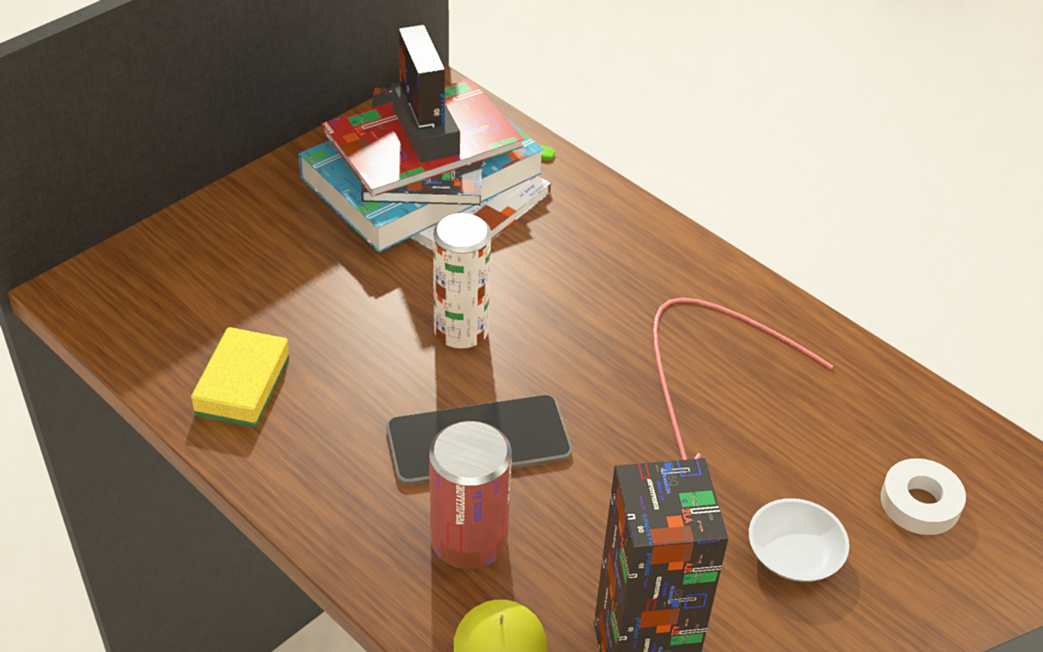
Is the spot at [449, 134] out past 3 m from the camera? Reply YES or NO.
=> NO.
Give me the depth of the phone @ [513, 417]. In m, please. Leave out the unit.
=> 1.30
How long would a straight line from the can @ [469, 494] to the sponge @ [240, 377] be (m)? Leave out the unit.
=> 0.30
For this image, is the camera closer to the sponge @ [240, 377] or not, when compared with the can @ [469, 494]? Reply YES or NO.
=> NO.
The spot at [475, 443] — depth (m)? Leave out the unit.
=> 1.13
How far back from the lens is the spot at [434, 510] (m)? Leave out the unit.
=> 1.15
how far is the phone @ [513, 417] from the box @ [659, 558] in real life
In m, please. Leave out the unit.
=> 0.35
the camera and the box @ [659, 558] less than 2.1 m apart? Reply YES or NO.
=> YES.
